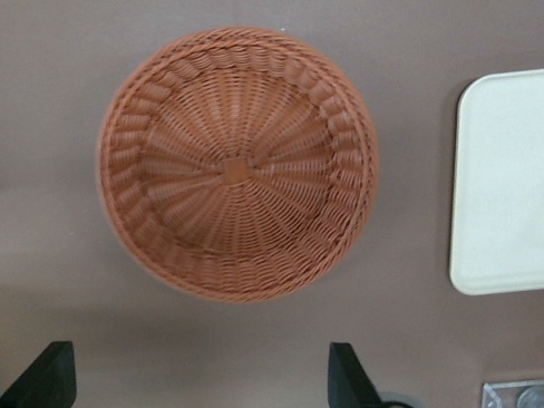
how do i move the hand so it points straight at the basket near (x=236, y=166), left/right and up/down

right: 1.4cm / up: 4.7cm

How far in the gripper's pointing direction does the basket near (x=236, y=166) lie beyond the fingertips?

approximately 34.1cm

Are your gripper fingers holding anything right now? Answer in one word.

No

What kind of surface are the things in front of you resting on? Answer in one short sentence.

They are resting on a plain, smooth greyish-brown surface.

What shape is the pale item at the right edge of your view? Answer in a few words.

Rectangular with rounded corners

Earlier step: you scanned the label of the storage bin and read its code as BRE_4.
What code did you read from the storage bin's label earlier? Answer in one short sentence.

The code I read from the storage bin's label was BRE_4.

